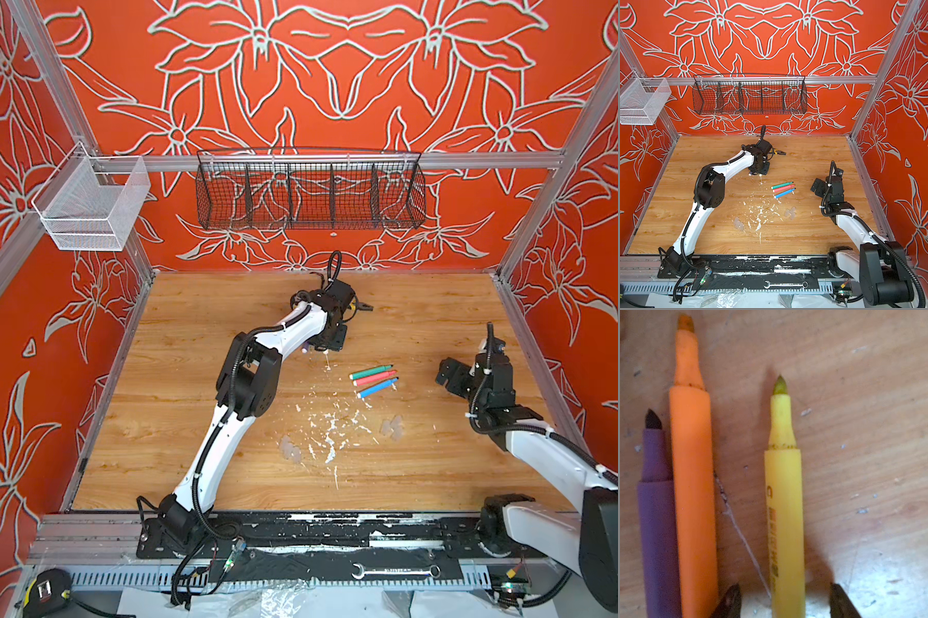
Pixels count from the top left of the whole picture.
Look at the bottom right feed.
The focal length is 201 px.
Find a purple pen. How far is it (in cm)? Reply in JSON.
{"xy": [657, 557], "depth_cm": 8.4}
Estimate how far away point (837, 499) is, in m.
0.092
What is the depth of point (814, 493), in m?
0.092
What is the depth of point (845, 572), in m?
0.096
